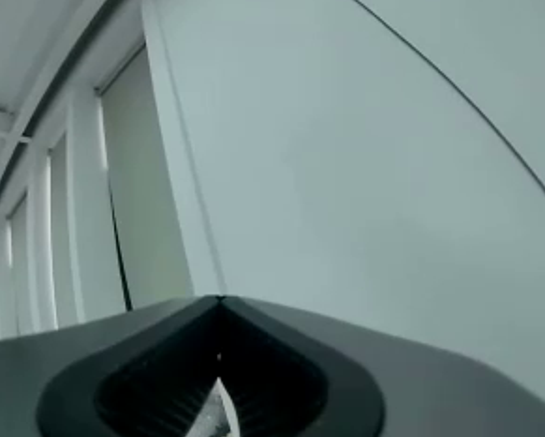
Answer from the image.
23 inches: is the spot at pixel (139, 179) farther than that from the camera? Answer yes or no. Yes.
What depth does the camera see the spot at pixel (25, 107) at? 1.489 meters from the camera.
